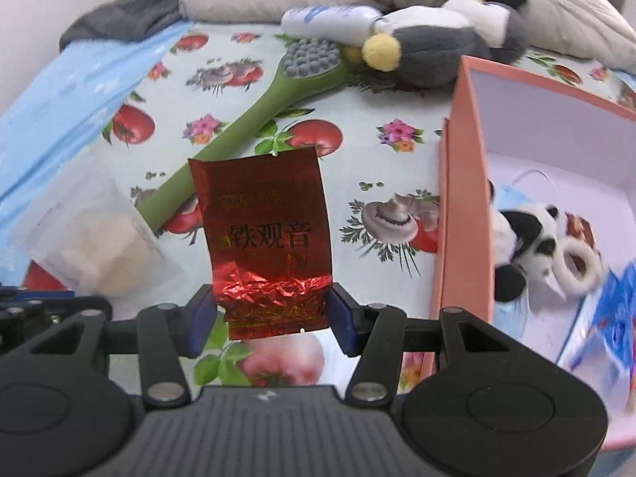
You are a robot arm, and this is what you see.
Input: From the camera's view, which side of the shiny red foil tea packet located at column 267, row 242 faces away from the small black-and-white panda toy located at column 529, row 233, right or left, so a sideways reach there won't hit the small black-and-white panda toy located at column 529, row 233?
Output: left
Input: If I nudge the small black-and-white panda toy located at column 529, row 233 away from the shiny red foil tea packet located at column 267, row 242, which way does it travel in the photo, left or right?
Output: right
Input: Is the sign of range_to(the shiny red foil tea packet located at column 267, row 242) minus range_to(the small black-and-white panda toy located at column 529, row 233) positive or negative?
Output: negative
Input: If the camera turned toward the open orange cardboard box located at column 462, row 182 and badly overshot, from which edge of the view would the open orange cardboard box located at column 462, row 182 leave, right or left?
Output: left
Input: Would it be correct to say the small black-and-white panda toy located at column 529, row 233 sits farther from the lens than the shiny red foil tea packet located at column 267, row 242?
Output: yes
